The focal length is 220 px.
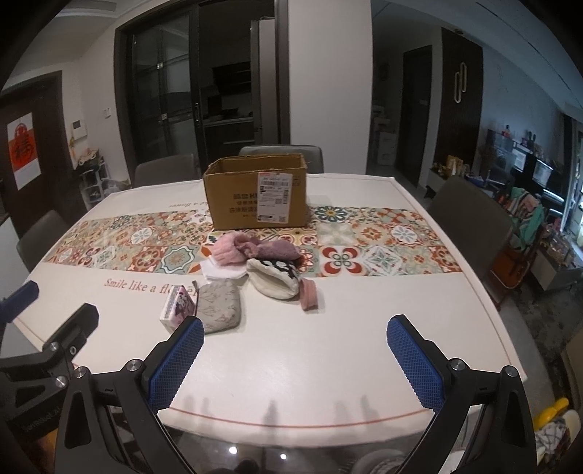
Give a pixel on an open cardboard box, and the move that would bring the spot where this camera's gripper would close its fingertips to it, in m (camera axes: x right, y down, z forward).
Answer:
(256, 199), offset (-0.087, -0.154, 0.364)

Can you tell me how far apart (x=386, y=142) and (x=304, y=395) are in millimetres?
3871

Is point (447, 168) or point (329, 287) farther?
point (447, 168)

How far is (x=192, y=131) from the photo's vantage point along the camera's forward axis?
1564mm

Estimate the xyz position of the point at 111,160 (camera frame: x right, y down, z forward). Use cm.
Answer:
(-179.4, -88.9, 151.6)

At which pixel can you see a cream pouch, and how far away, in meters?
(271, 279), 0.376 meters

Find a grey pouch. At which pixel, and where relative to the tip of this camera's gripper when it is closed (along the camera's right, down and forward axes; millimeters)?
(219, 305), offset (-120, 49, 205)

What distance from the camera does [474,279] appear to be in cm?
37.5

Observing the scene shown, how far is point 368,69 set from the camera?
1.128 meters

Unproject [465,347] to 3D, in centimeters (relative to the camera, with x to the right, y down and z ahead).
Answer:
(28.3, 15.9, 26.7)

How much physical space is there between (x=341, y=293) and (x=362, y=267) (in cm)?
8.6

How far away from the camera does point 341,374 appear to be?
10.40 inches

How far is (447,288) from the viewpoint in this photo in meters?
0.372

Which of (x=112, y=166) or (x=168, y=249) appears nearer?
(x=168, y=249)

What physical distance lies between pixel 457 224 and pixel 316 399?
0.608m

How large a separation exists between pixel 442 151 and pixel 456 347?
272.5 centimetres

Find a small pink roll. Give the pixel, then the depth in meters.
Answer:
(309, 294), 0.344 meters

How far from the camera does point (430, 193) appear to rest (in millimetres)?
2340

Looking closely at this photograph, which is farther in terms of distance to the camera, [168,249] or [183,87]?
[183,87]

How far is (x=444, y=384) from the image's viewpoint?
0.054 metres

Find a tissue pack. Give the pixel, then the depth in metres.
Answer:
(177,308), 0.297 metres

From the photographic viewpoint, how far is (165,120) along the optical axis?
1.452 m
